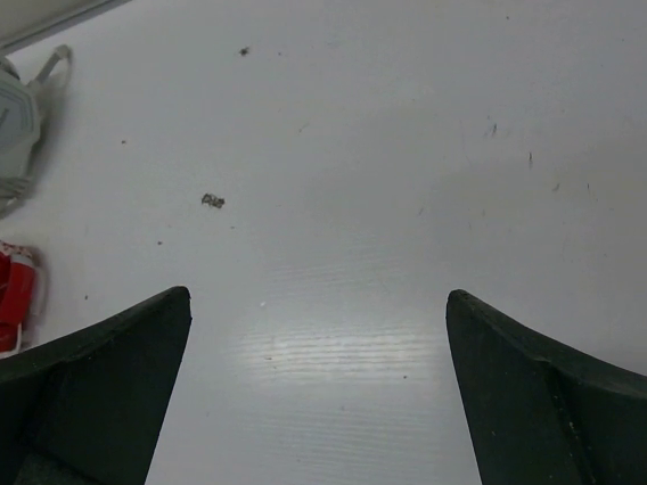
Operator: Which object has the greater depth, pixel <232, 321> or pixel <398, 461>?
Robot: pixel <232, 321>
Operator: Depth estimate for pixel <279, 25>, please. A rough figure will do.
Robot: 18 inches
Operator: what is distance of pixel <425, 317> to the camera
A rough figure will do.
Robot: 13 inches
Operator: What's the distance to pixel <493, 82> from the camera position? A rough figure will do.
Robot: 14 inches
Operator: Would you say pixel <338, 55> sits under 11 inches away from the camera?
Robot: no
Operator: Need depth of pixel <328, 203> from the camera. A rough figure will do.
Robot: 15 inches
Operator: Tell me how far it is between pixel <493, 82> and pixel <398, 461>. A rough figure will do.
Robot: 12 inches
Operator: Distance from pixel <232, 321> to pixel <328, 203>? A rough figure will do.
Robot: 5 inches
